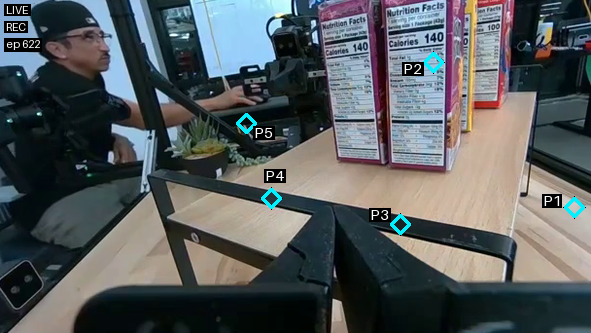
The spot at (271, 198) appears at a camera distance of 15.2cm.
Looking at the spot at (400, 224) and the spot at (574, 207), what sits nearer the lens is the spot at (400, 224).
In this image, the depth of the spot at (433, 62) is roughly 19.1cm.
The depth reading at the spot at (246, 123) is 114.3cm.
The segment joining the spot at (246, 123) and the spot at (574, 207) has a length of 94.5cm.
